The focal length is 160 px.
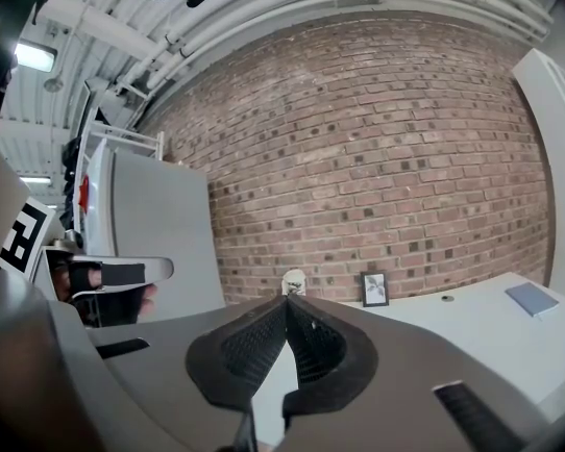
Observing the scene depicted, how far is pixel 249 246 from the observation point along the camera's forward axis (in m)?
0.81

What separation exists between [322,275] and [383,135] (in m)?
0.68

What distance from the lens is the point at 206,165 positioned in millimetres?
886

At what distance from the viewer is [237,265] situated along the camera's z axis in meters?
0.85

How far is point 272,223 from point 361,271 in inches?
18.03

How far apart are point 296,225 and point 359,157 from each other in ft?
1.33

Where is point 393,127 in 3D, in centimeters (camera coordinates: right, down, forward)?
(47.8, -42.2, 51.9)

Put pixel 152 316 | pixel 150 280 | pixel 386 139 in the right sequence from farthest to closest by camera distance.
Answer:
pixel 386 139 → pixel 152 316 → pixel 150 280

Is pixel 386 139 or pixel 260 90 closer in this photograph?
pixel 386 139

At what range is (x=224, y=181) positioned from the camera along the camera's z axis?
0.84 meters

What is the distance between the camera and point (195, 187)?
2.376 ft

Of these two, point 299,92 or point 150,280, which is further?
point 299,92

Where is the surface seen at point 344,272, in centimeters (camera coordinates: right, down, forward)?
(27.1, 20.5, 65.1)

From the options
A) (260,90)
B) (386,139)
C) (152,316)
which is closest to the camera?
(152,316)

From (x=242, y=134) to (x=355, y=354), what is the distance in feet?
3.13

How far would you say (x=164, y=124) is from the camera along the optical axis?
1.07 metres

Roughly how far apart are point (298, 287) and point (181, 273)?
0.50 m

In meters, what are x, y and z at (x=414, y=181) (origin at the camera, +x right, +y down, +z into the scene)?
(0.542, -0.178, 0.516)

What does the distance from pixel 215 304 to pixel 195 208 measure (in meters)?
0.51

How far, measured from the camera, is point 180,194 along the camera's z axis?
0.64 metres

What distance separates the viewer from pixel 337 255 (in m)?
0.66

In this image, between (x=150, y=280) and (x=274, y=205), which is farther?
(x=274, y=205)

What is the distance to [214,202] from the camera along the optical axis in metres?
0.88
